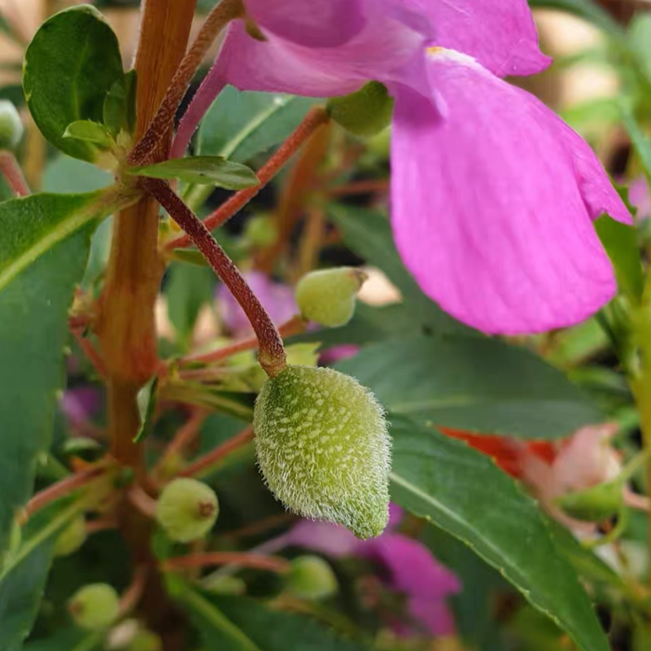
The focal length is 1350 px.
The real-world length of the green seed pod at <325, 447> comes to approximately 15 mm.
The actual length of the red stem at <225, 273> is close to 18 mm.
Between the green leaf at <474, 386> and the green seed pod at <325, 447>, the one more in the foreground is the green seed pod.
To fit around the green seed pod at <325, 447>, the fingers should spread 11 mm.
The real-world width of the pink petal at <499, 203> is close to 22 mm.
